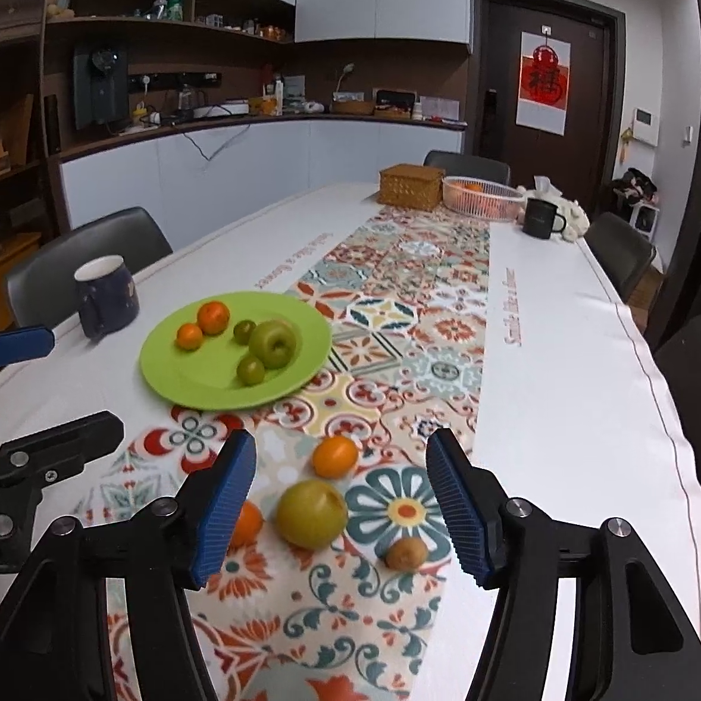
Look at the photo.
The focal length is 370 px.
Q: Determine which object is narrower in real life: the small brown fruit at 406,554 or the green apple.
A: small brown fruit
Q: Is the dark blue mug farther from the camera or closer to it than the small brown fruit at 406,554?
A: farther
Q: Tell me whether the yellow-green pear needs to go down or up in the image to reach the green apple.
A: up
